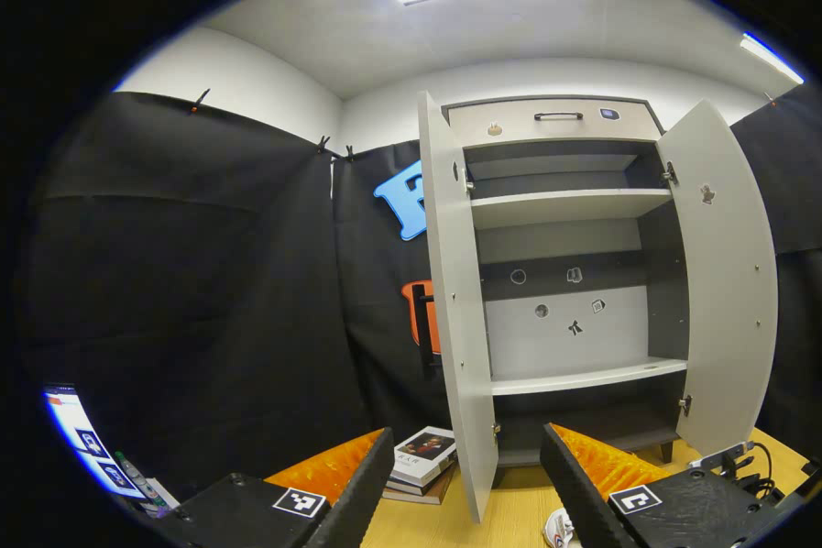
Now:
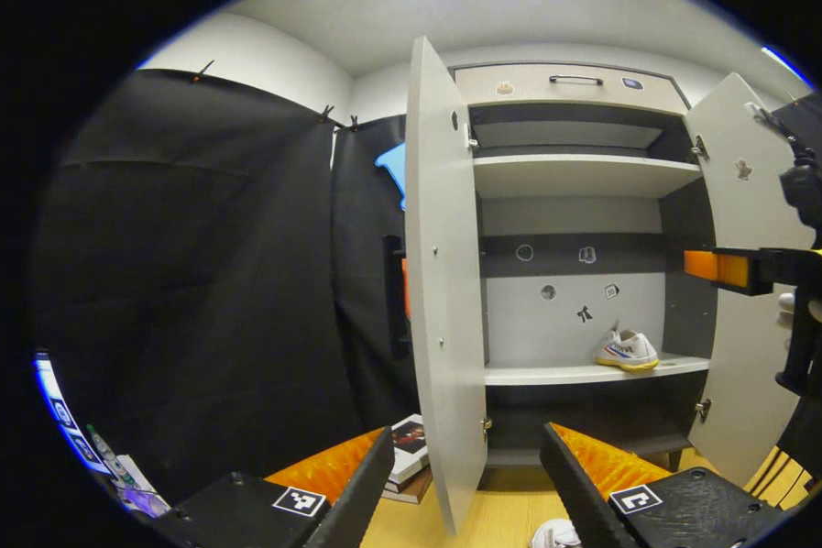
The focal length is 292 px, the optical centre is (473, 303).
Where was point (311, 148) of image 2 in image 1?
[311, 181]
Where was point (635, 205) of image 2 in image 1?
[615, 226]
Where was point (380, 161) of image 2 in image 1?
[378, 192]
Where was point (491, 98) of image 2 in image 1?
[483, 140]
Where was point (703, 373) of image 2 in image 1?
[682, 373]
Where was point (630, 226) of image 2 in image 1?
[611, 247]
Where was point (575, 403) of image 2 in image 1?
[572, 406]
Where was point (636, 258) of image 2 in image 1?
[618, 275]
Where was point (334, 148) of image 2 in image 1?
[333, 180]
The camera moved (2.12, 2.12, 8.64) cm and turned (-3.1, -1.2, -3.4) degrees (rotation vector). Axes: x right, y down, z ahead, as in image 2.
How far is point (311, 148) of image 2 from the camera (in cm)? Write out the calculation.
Match in image 1: (311, 181)
Lens distortion: too large to triangulate
Depth by eye ≈ 79.3 cm
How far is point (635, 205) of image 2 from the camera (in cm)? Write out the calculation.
Match in image 1: (615, 226)
Lens distortion: too large to triangulate
Depth by eye ≈ 60.0 cm
